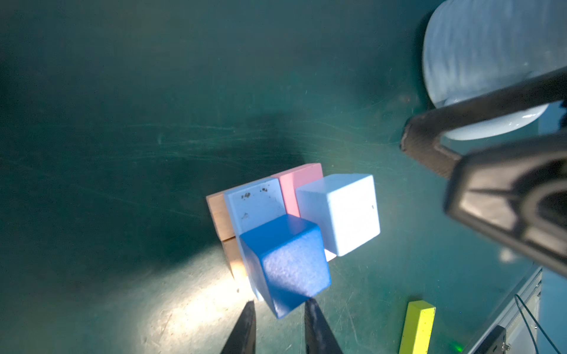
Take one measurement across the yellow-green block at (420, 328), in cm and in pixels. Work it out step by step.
True span ≈ 3.2 cm
Edges: (404, 325), (431, 330)
Span in the image = sqrt((431 - 404)^2 + (330 - 325)^2) = 27 px
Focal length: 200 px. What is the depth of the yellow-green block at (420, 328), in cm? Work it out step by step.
Depth = focal length * true span / span in the image = 200 * 3.2 / 27 = 23.7 cm
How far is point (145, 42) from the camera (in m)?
0.100
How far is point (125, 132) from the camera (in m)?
0.100
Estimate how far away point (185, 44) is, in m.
0.108
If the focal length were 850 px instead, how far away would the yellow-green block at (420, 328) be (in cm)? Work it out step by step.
Depth = focal length * true span / span in the image = 850 * 3.2 / 27 = 100.7 cm
